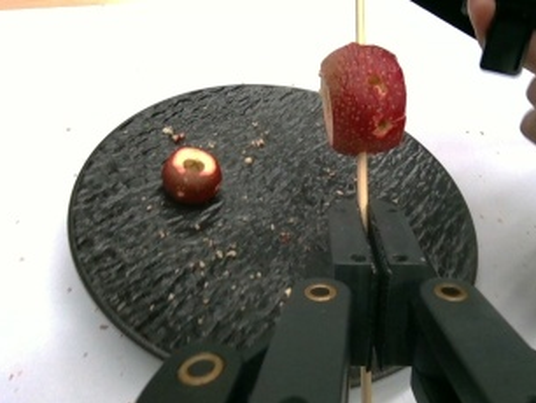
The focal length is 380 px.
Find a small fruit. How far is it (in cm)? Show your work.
Pixel: (361, 79)
Endpoints: (363, 44), (363, 151)
Span in the image = 151 - 44 = 107 px
True span: about 2.6 cm
Distance from the camera = focal length * true span / span in the image = 380 * 2.6 / 107 = 9.2 cm
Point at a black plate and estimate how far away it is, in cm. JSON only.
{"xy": [190, 270], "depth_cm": 17.2}
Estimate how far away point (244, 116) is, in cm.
25.4
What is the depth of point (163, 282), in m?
0.162
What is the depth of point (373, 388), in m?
0.166
